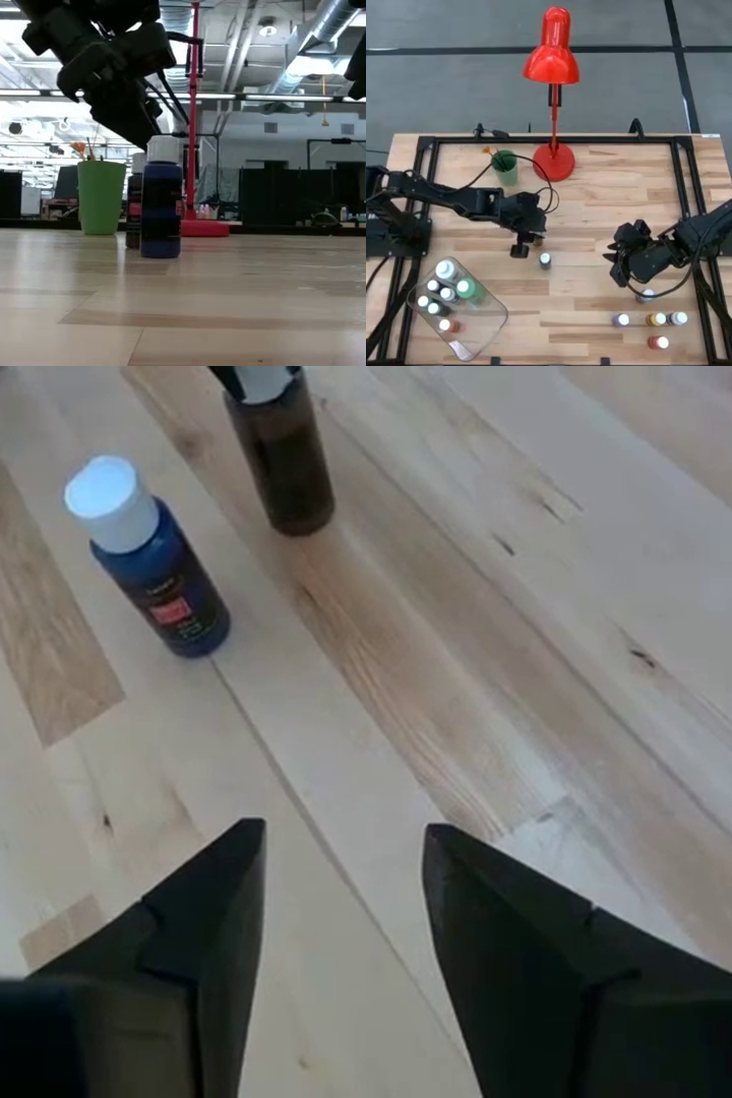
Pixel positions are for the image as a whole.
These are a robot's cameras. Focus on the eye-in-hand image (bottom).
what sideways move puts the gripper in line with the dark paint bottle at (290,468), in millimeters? 11 left
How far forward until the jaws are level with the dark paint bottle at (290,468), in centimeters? 20.2
